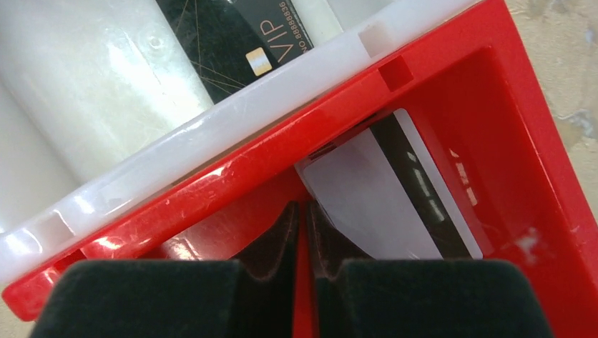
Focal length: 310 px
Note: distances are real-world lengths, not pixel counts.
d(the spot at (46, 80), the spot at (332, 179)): 13cm.
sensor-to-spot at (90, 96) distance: 14cm.
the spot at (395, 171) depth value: 14cm.
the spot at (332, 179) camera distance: 15cm.
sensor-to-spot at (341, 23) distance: 15cm.
